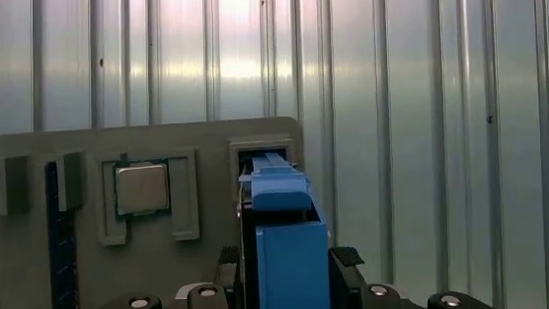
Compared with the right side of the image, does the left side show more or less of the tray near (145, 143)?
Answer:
More
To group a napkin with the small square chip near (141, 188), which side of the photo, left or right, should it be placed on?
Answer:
Left
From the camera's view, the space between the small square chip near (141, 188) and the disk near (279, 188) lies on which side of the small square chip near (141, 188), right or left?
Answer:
Right
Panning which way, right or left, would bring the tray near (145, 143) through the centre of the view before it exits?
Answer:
Left
